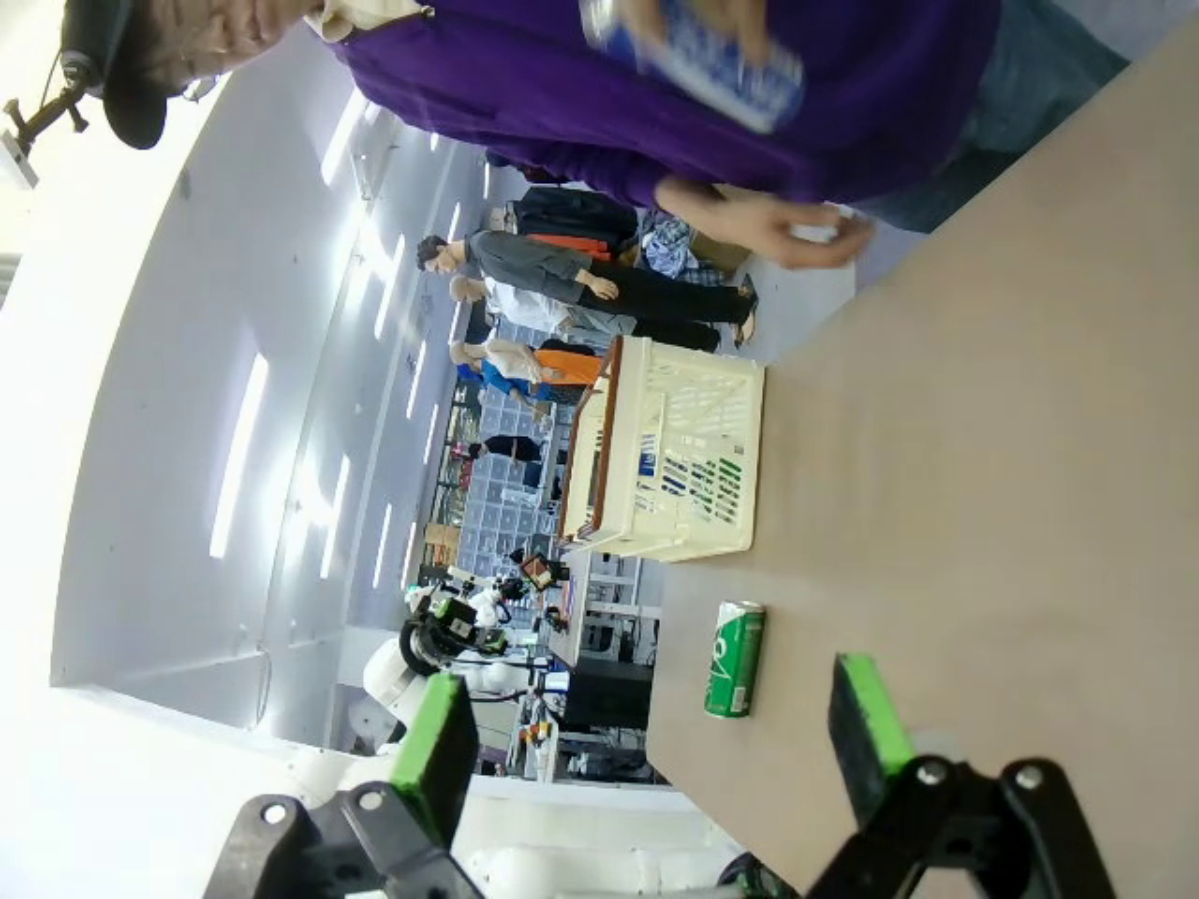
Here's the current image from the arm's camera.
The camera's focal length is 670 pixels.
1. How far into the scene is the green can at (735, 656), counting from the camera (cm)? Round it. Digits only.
74
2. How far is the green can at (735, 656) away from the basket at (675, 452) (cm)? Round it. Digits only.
26
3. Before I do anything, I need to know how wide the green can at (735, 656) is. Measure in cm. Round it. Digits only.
5
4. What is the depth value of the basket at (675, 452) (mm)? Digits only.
830
